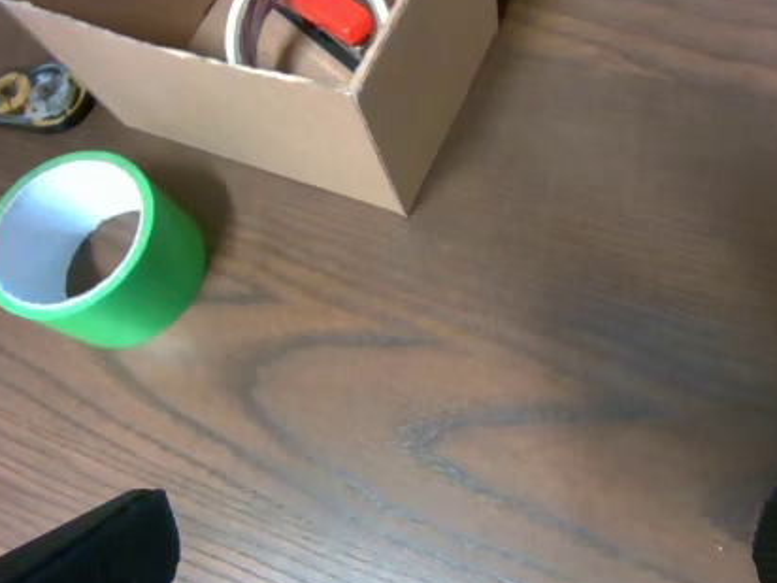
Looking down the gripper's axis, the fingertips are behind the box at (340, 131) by 196 mm.
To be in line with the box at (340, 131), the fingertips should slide 53 mm to the left.
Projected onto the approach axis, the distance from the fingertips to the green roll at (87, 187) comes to 241 mm.
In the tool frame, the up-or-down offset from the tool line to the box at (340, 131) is 33 mm up.
